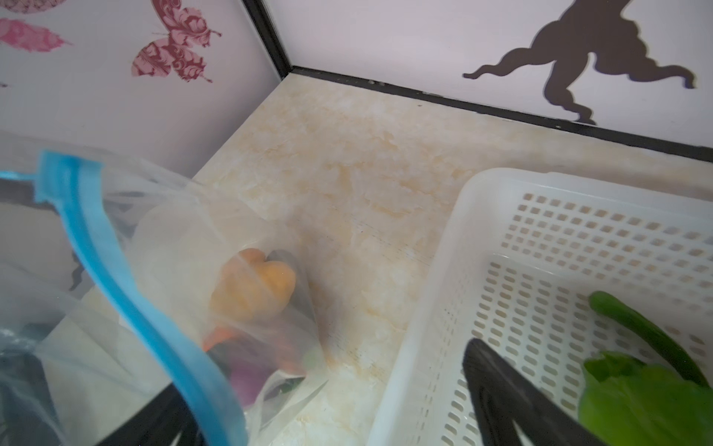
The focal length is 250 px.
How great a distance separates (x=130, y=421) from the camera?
2.43 inches

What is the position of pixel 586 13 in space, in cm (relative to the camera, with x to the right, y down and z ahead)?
(28.4, -21.8, 29.3)

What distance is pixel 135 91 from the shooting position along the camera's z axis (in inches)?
18.32

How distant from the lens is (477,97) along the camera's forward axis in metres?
0.431

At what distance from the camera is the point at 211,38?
52.9 centimetres

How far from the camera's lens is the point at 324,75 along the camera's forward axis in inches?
23.48

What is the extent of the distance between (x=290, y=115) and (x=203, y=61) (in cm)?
21.1

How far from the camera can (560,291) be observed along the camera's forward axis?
26.2 cm

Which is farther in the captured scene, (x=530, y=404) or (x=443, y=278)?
(x=443, y=278)

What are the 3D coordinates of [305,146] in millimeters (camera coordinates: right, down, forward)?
(-78, -118, 482)

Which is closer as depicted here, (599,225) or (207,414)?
(207,414)

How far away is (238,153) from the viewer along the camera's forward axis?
52.9 centimetres

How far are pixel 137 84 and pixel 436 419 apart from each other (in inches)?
26.20

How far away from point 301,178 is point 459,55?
0.323m

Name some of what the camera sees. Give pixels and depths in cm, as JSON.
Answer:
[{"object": "cabbage", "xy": [636, 401], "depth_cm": 15.7}]

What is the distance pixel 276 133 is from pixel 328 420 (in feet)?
1.517

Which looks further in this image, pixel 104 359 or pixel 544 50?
pixel 104 359

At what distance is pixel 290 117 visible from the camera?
54.0cm
